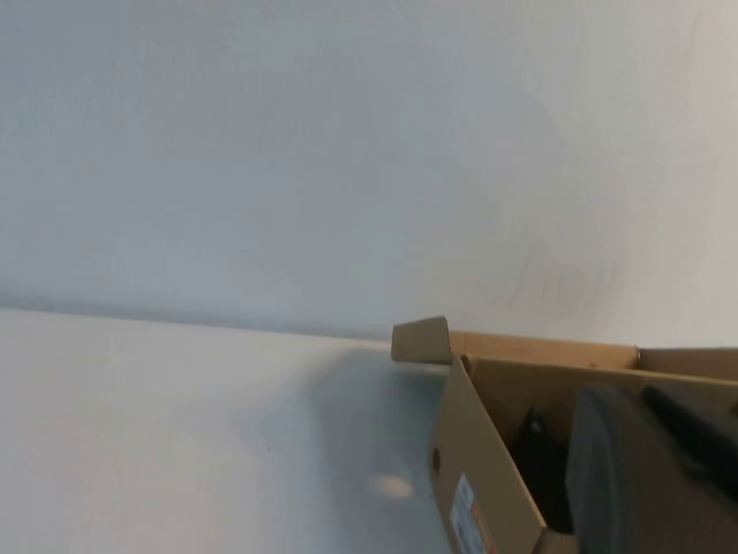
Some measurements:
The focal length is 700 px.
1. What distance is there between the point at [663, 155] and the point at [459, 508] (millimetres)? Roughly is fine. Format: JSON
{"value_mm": 495}
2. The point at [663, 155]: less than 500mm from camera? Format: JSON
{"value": false}
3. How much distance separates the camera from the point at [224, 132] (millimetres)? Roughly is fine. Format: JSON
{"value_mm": 707}
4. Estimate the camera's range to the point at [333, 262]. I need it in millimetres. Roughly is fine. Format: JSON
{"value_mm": 803}
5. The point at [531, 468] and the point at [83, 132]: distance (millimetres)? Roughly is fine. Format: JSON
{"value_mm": 519}
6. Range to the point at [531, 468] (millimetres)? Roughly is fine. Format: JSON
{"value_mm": 586}
